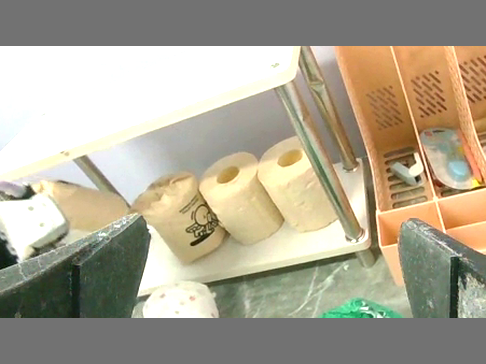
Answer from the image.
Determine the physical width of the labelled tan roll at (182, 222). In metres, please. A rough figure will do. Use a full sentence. The labelled tan roll at (182, 222) is roughly 0.09 m across.
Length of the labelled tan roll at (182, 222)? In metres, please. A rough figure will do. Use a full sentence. The length of the labelled tan roll at (182, 222) is about 0.15 m.
